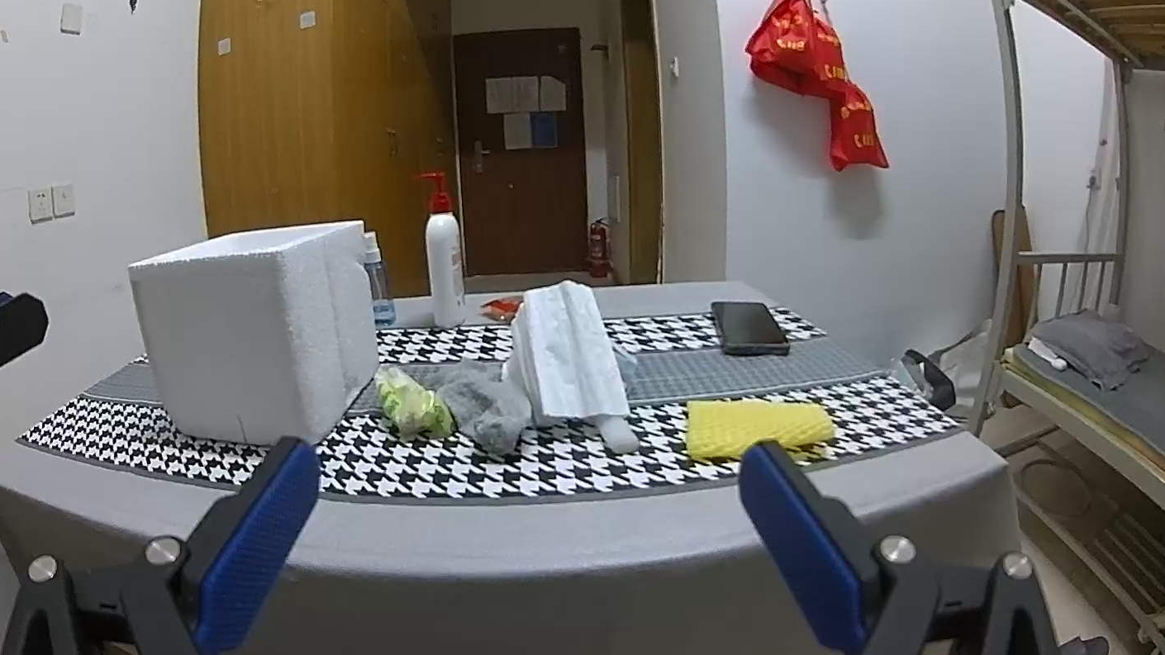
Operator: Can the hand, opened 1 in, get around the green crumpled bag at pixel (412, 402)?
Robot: Nope
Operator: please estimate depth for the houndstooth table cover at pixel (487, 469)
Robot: About 13.7 in
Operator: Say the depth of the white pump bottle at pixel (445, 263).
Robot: About 25.2 in
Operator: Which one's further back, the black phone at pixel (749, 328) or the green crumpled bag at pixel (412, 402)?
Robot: The black phone
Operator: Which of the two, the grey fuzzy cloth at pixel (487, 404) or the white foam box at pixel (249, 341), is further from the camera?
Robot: The grey fuzzy cloth
